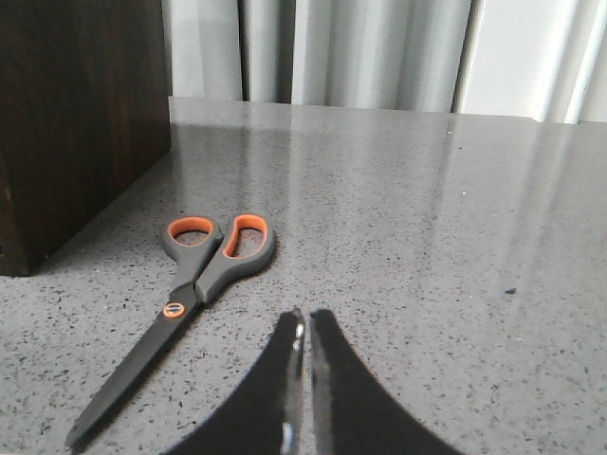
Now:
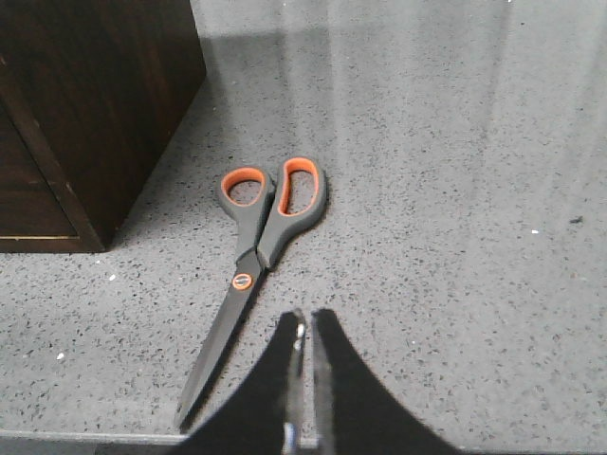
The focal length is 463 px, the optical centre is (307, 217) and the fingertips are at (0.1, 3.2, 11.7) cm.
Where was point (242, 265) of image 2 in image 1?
[176, 297]
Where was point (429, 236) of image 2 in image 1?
[371, 292]
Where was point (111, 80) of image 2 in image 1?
[77, 112]
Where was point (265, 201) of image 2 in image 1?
[210, 245]
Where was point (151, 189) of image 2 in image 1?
[92, 228]
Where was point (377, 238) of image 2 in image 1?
[321, 289]
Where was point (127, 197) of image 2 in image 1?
[65, 230]
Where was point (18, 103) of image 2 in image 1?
out of view
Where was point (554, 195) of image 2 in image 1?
[490, 270]
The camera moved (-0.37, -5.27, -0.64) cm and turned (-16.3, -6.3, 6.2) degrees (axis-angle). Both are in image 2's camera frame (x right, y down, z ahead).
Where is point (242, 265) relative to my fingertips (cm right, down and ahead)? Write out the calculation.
Match in image 1: (176, 297)
Lens distortion: small
Without the rotation = (176, 297) rotated by (16.3, 6.3, -6.2) degrees = (233, 175)
Shift in y = 175 − 265 = -90 px
Pixels from centre = 175 − 217 = -42 px
Depth = (focal length × move down − pixels from centre × move ahead) ÷ shift = (463 × (-5.27) − (-42) × (-0.64)) ÷ (-90) = (-2440.01 − 26.88) ÷ (-90) = -2466.89 ÷ (-90) = 27.4 cm
Right of the camera = (x − centre x) × depth ÷ focal length = (242 − 307) × 27.4 ÷ 463 = -3.8 cm
Down from the camera = (y − centre y) × depth ÷ focal length = (265 − 217) × 27.4 ÷ 463 = 2.8 cm
Offset = (right, down, depth) − fingertips = (-3.8, 2.8, 27.4) − (0.1, 3.2, 11.7) = (-3.9, -0.4, 15.7) cm
Between the fingers? no
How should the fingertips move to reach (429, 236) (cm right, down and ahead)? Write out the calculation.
Match in image 1: (371, 292)
Lens distortion: small
Without the rotation = (371, 292) rotated by (16.3, 6.3, -6.2) degrees = (425, 149)
Shift in y = 149 − 236 = -87 px
Pixels from centre = 149 − 217 = -68 px
Depth = (focal length × move down − pixels from centre × move ahead) ÷ shift = (463 × (-5.27) − (-68) × (-0.64)) ÷ (-87) = (-2440.01 − 43.52) ÷ (-87) = -2483.53 ÷ (-87) = 28.5 cm
Right of the camera = (x − centre x) × depth ÷ focal length = (429 − 307) × 28.5 ÷ 463 = 7.5 cm
Down from the camera = (y − centre y) × depth ÷ focal length = (236 − 217) × 28.5 ÷ 463 = 1.2 cm
Offset = (right, down, depth) − fingertips = (7.5, 1.2, 28.5) − (0.1, 3.2, 11.7) = (7.4, -2.0, 16.8) cm
Between the fingers? no
